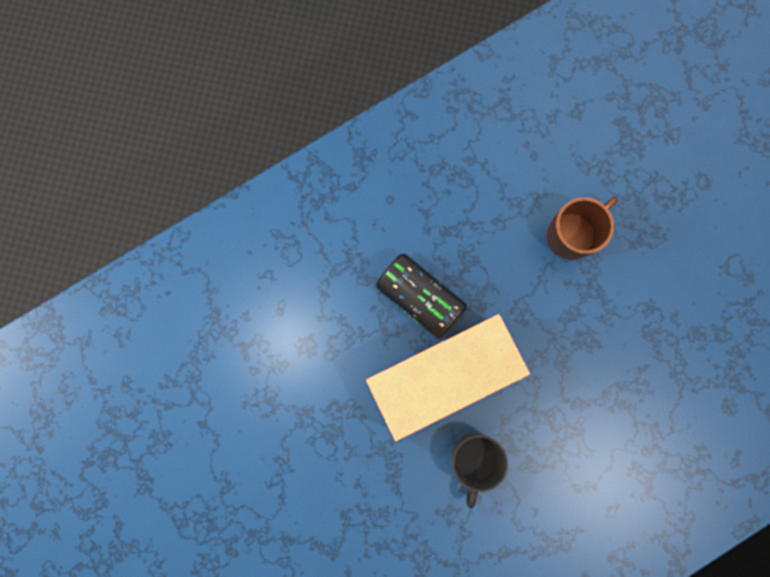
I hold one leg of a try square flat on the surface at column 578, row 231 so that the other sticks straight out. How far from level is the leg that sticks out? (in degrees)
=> 90 deg.
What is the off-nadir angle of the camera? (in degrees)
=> 7 deg.
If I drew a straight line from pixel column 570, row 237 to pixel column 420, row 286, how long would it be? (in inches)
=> 10 inches.
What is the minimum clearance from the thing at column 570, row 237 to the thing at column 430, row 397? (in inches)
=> 6 inches.
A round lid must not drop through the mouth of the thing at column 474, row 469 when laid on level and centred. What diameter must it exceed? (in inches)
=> 3 inches.
